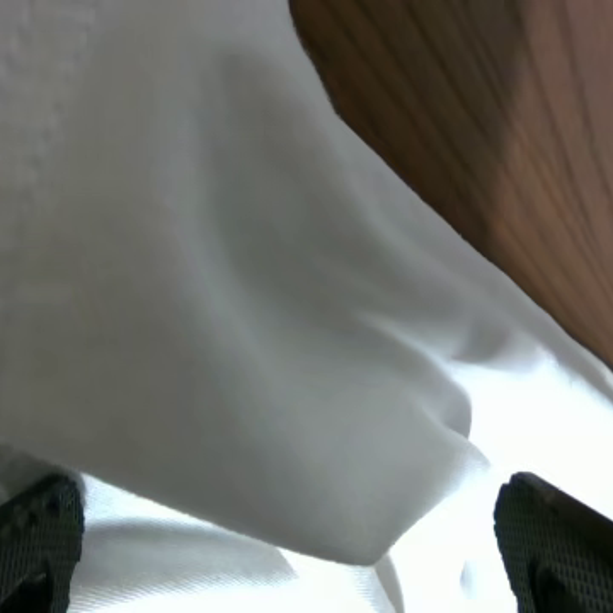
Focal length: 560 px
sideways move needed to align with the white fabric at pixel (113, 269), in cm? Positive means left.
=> 2.5
